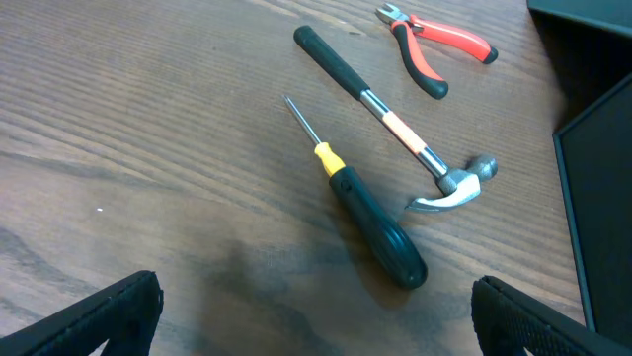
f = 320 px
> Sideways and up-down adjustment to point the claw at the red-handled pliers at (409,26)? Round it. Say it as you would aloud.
Three inches right, then three inches up
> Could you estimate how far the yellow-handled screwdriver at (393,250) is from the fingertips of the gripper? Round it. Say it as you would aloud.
Three inches
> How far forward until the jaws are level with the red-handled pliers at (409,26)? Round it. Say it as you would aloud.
Nine inches
